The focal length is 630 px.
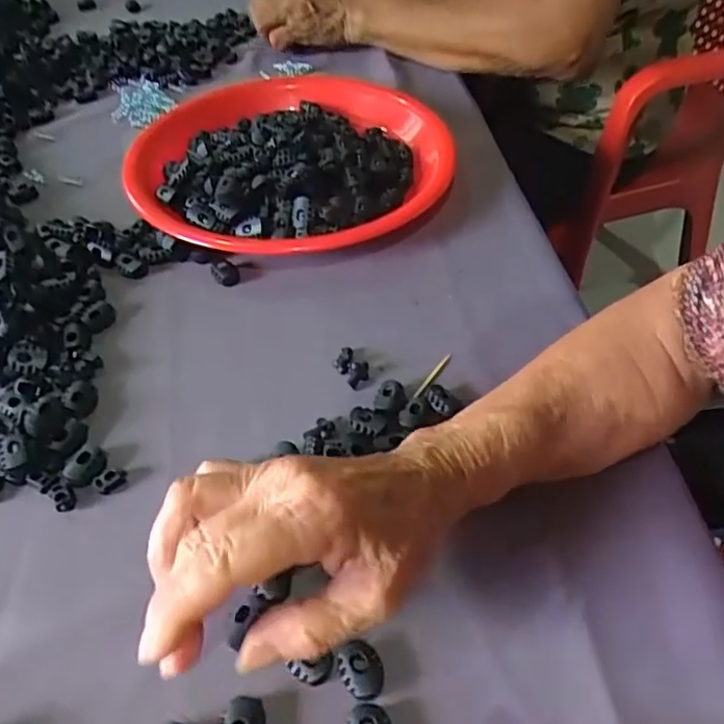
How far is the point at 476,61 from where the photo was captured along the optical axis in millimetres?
633

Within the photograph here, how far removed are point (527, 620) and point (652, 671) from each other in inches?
2.09

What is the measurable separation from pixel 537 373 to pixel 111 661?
0.235 meters

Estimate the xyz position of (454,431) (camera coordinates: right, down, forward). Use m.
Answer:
(0.043, 0.032, 0.295)

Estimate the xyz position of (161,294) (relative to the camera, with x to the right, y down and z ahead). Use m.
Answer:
(-0.137, -0.046, 0.432)

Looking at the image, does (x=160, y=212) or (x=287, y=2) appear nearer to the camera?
(x=160, y=212)

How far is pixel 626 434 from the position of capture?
31.7 cm

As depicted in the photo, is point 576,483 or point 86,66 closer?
point 576,483

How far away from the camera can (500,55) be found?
24.27 inches

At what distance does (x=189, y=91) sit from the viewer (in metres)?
0.632

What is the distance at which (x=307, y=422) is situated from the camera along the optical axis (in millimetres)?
357

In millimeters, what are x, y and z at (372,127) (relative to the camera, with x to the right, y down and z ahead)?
(10, -208, 562)

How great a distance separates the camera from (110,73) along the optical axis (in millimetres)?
640

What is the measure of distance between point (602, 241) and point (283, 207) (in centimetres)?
89.8

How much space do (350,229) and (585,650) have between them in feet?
0.950

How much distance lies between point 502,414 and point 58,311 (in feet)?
0.940

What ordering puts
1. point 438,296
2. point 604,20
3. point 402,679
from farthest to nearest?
point 604,20
point 438,296
point 402,679

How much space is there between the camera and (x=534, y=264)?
1.438ft

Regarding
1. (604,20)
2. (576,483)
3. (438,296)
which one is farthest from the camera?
(604,20)

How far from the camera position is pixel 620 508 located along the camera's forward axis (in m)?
0.313

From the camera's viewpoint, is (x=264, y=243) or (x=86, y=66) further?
(x=86, y=66)

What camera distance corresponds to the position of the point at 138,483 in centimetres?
33.4

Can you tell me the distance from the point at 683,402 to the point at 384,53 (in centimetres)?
50.5
